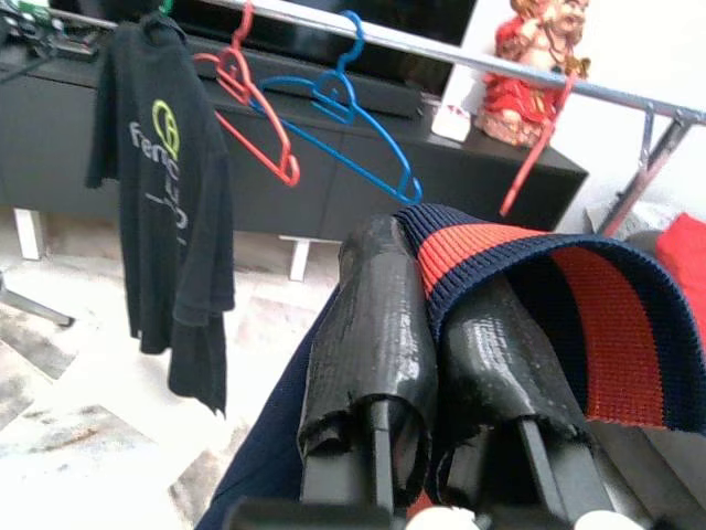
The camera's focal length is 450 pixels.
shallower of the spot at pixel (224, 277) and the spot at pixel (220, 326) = spot at pixel (224, 277)
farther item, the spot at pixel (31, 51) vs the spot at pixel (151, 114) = spot at pixel (31, 51)
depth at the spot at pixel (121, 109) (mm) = 668
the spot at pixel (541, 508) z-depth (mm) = 61
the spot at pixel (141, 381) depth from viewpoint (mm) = 1009
